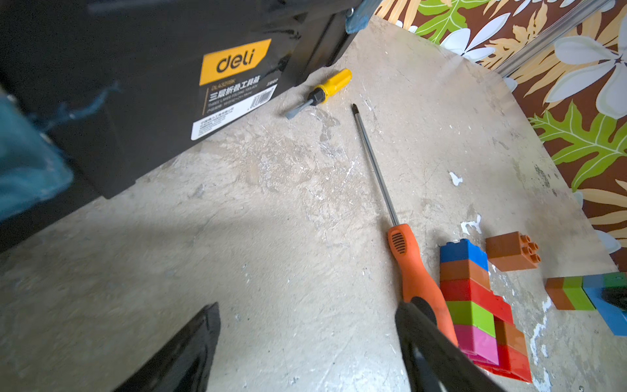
Pixel column 377, row 372 and pixel column 392, row 79: distance, in inches? Just the number.
14.2
please estimate depth for pixel column 392, row 79
Answer in inches. Just the number.
13.9
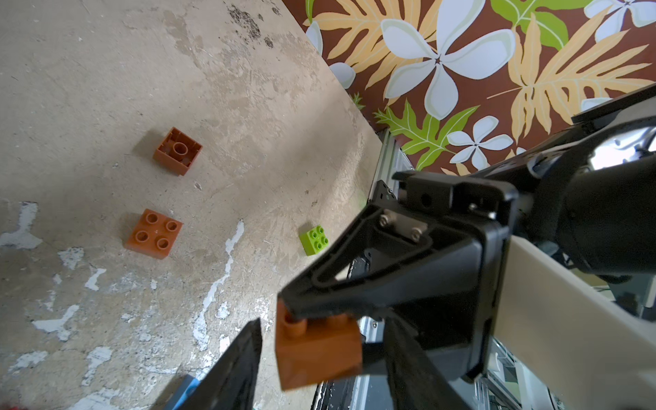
Pixel column 563, row 356 and pixel column 518, row 270: distance, in inches? Just the number.
1.2
please estimate depth for pixel column 518, row 270
Answer in inches. Just the number.
4.0
